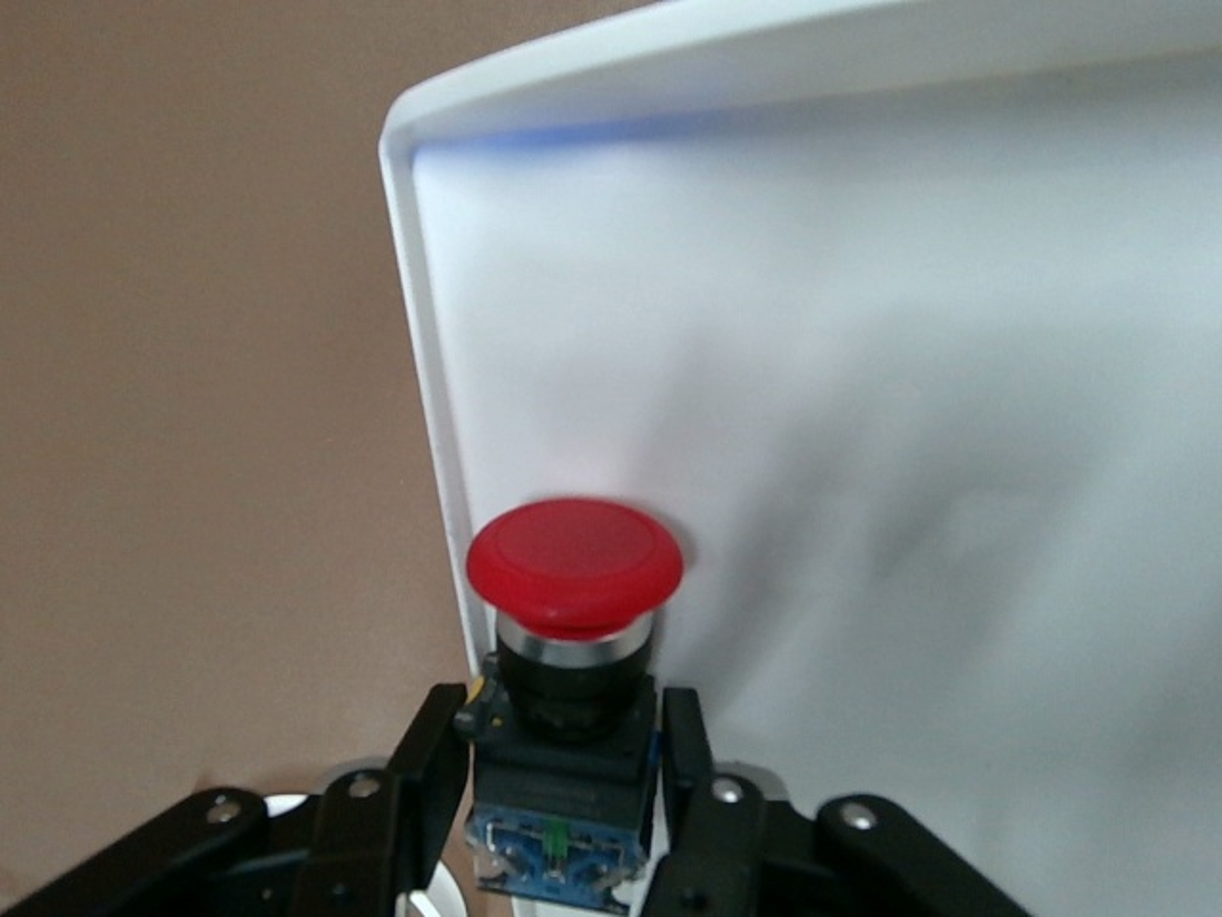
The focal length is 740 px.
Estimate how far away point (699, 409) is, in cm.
13.8
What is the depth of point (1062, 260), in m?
0.12
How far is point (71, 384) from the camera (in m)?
0.32
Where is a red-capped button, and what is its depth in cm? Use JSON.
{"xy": [575, 568], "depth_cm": 12.7}
